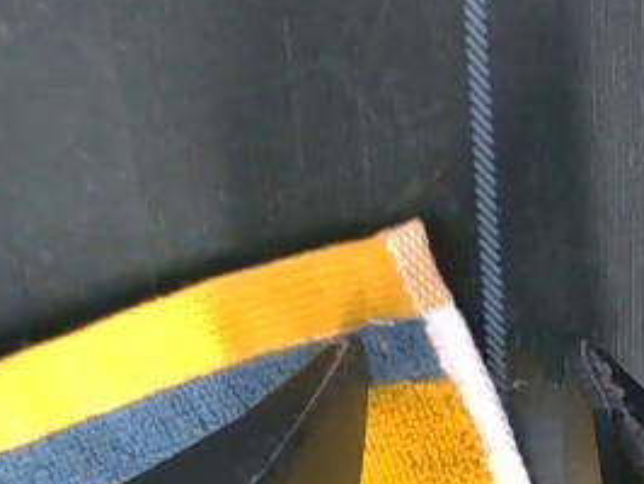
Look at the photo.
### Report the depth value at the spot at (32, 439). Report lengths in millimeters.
Maybe 163 mm.

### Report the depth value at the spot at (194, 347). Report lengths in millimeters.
Maybe 155 mm.

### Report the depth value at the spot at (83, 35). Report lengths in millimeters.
Maybe 149 mm.

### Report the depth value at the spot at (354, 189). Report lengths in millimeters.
Maybe 146 mm.

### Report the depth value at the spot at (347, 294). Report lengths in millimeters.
Maybe 147 mm.

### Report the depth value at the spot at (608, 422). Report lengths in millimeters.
Maybe 108 mm.

